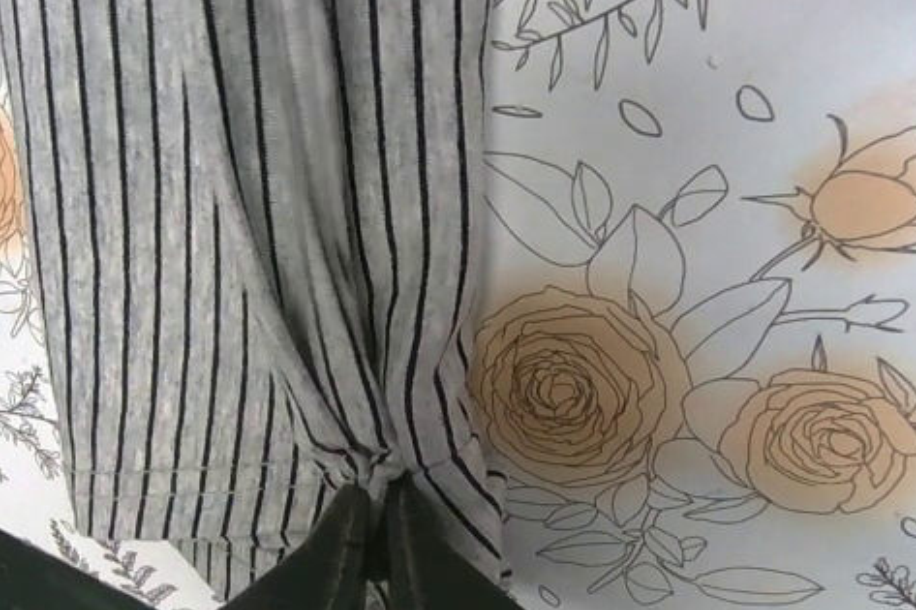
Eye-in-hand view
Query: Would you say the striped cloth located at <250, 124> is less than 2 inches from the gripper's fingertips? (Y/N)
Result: N
